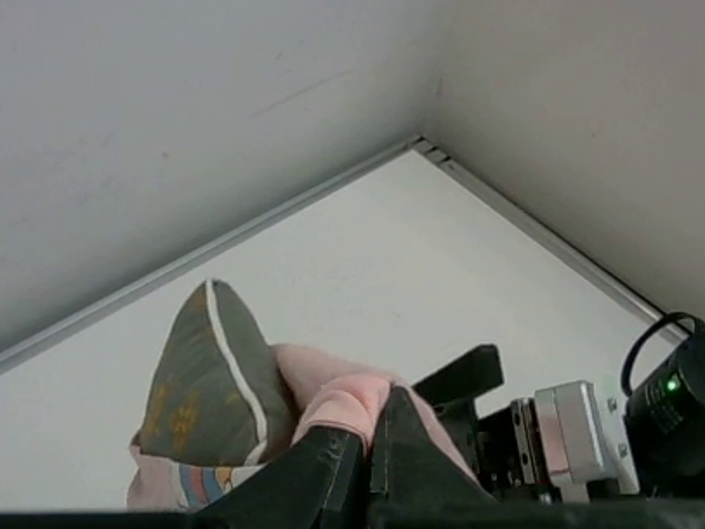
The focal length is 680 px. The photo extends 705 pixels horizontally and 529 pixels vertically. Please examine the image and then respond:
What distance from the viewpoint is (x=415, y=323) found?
87.2cm

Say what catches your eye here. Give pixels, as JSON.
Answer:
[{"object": "pillow", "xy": [209, 380]}]

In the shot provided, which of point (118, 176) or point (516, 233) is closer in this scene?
point (118, 176)

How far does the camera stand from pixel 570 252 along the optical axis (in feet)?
3.324

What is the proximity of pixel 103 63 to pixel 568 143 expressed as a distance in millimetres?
629

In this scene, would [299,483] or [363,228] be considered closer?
[299,483]

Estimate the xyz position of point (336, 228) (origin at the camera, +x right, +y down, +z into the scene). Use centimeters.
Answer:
(-2.2, -5.0, 96.9)

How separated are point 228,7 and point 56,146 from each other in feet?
0.751

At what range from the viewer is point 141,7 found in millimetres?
676

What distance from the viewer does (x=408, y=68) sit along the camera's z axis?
105.5 cm

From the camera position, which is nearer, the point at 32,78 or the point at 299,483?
the point at 299,483

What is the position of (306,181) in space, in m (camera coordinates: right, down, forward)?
(-0.067, -0.123, 1.041)

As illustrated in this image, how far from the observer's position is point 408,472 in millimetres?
91

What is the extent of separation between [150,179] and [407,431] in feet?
2.483

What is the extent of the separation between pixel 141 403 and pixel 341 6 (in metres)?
0.533

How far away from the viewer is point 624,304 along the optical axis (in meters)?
0.951

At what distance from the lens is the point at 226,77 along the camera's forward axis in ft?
2.643

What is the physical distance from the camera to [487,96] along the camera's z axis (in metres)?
1.059
